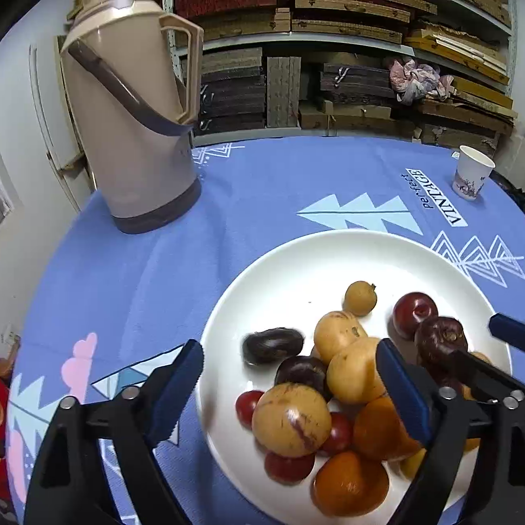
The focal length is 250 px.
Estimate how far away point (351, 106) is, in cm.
100.5
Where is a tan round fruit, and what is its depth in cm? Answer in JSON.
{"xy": [291, 420], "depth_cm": 10.9}
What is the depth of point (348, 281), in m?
0.23
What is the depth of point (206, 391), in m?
0.15
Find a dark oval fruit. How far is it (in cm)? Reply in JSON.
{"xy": [273, 345], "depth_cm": 15.7}
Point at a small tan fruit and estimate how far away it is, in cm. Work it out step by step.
Position in the image: (360, 298)
Edges: (344, 293), (375, 304)
Apparent span = sqrt((375 - 344)^2 + (304 - 293)^2) = 33 px
True span: about 2.8 cm
Depth = focal length * true span / apparent span = 250 * 2.8 / 33 = 21.2 cm
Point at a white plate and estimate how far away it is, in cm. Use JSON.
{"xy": [289, 259], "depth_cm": 22.4}
